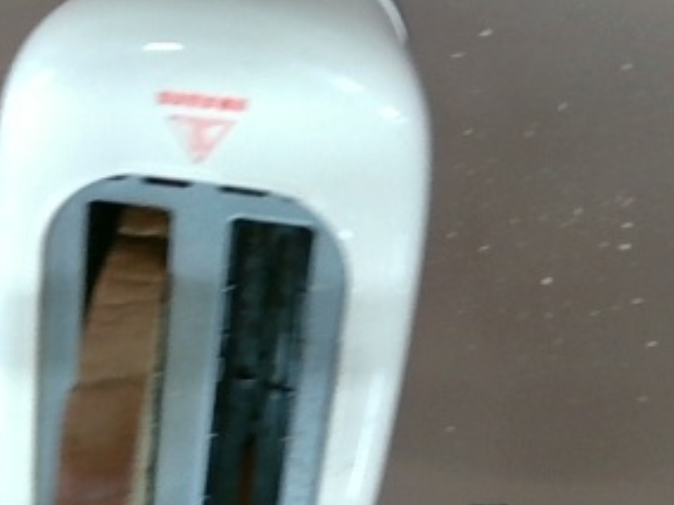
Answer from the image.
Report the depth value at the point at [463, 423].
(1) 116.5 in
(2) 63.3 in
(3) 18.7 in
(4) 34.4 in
3
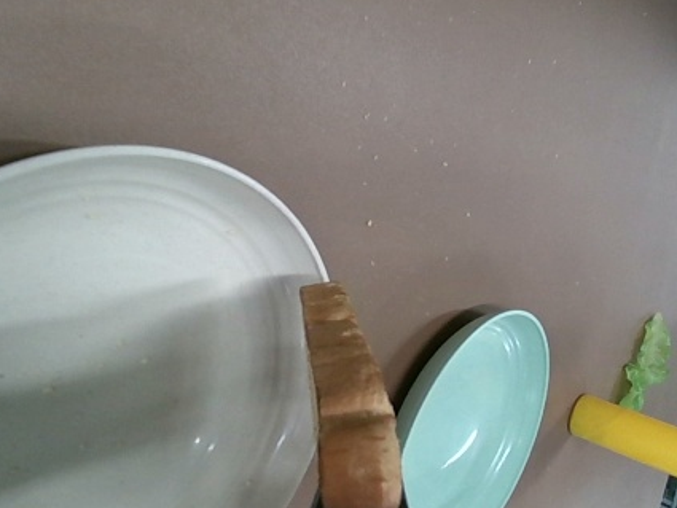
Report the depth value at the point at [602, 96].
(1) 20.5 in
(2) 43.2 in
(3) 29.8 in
1
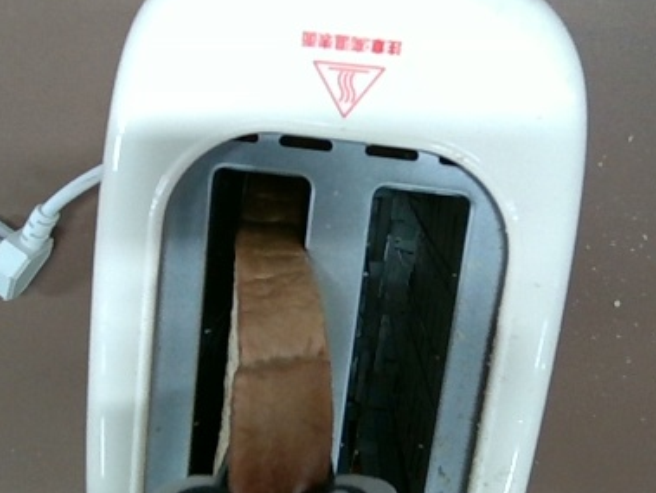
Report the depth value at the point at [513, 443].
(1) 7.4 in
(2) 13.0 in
1
